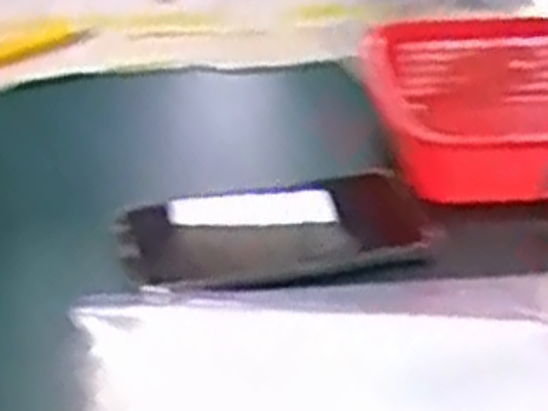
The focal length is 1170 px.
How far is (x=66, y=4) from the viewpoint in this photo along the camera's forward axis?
0.920 m

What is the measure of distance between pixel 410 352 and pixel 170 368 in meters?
0.110

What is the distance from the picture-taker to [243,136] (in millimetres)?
877

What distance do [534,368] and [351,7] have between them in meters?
0.423

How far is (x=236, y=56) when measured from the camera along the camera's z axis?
0.861 meters

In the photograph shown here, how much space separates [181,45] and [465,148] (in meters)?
0.259

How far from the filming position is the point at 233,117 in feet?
2.852

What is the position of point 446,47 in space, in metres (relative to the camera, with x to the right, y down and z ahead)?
(0.116, -0.106, 0.789)

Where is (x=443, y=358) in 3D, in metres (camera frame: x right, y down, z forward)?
(0.077, 0.069, 0.539)

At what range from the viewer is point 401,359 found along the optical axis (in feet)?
1.761

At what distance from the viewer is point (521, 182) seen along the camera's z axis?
700 millimetres

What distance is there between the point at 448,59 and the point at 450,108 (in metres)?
0.034

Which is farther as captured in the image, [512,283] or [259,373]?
[512,283]

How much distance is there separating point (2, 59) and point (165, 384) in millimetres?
361

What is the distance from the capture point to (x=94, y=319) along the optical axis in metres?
0.500

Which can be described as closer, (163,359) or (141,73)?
(163,359)

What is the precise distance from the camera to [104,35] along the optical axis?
0.837 m

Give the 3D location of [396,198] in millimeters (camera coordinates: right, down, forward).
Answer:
(72, -4, 695)

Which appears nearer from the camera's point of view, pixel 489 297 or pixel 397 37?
pixel 489 297

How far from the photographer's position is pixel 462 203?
0.698 metres

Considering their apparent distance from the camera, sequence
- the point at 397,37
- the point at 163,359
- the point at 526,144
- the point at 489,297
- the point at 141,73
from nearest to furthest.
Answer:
the point at 163,359, the point at 489,297, the point at 526,144, the point at 397,37, the point at 141,73

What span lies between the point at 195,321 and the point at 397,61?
30.8 cm

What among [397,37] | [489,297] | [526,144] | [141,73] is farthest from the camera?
[141,73]
